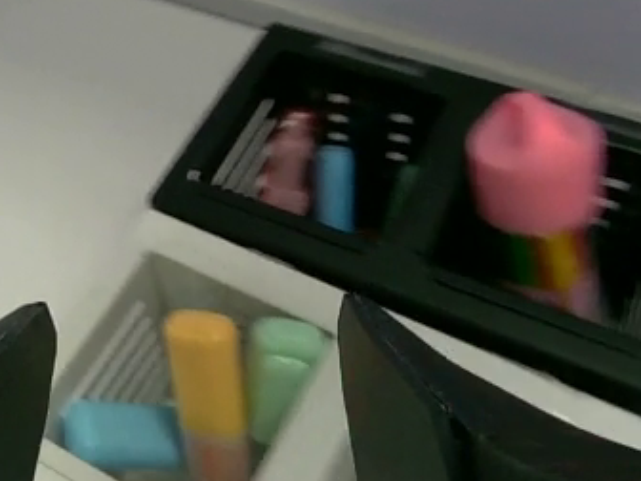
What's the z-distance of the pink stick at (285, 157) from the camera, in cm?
34.0 cm
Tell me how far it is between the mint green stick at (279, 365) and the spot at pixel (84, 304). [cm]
7.1 cm
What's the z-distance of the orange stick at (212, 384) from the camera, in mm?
237 mm
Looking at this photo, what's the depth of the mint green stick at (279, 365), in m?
0.241 m
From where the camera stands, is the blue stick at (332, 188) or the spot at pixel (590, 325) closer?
the spot at pixel (590, 325)
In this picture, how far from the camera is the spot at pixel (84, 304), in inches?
9.9 in
